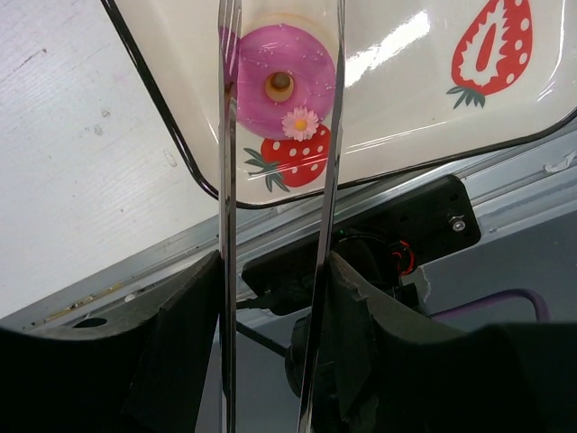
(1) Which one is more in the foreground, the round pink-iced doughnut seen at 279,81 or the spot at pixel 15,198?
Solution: round pink-iced doughnut seen at 279,81
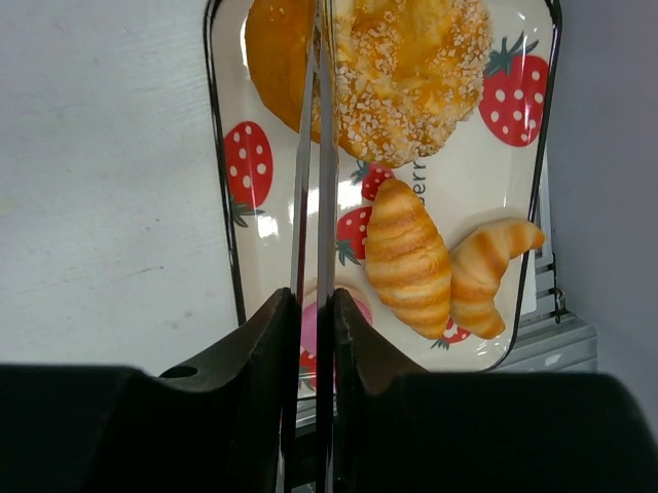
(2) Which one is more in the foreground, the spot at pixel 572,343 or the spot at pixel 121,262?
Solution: spot at pixel 121,262
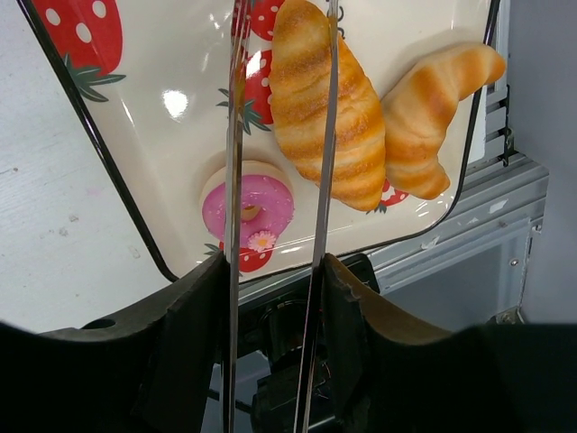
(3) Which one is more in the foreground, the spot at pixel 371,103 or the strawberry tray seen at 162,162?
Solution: spot at pixel 371,103
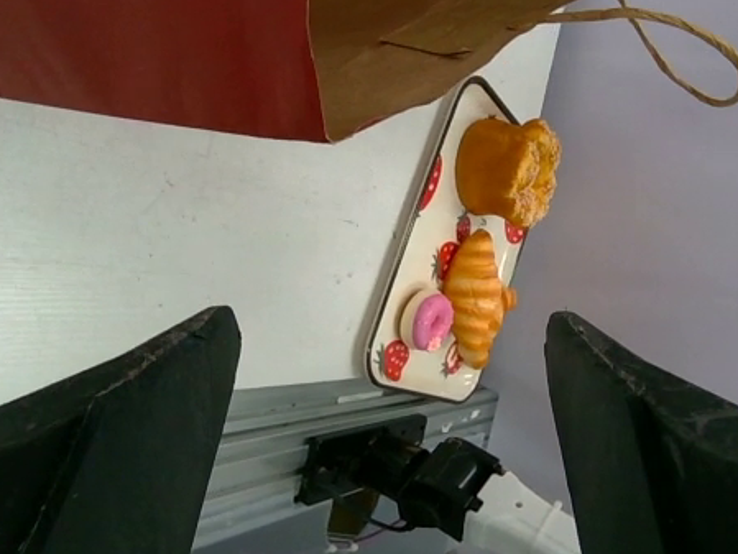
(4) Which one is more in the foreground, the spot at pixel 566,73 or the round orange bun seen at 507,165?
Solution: round orange bun seen at 507,165
